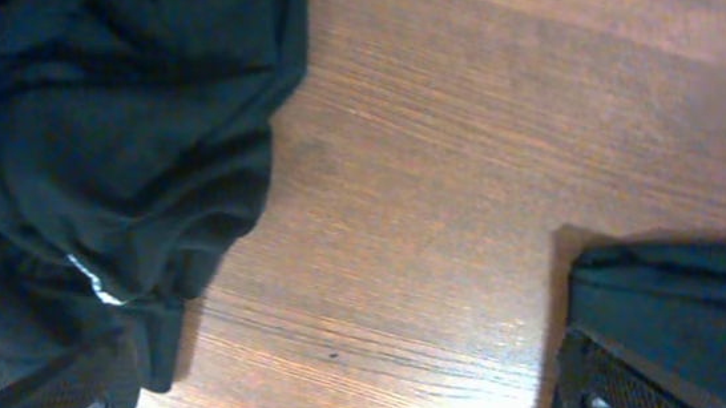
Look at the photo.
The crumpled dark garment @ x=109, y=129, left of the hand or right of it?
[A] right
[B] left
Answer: B
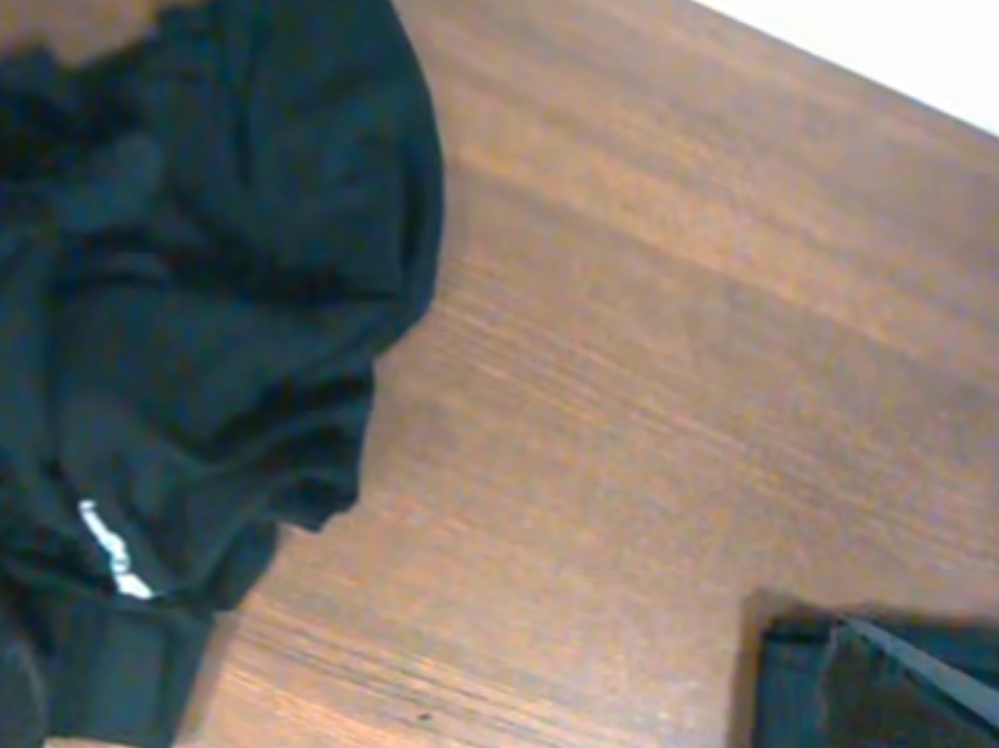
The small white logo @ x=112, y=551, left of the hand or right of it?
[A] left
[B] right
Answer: A
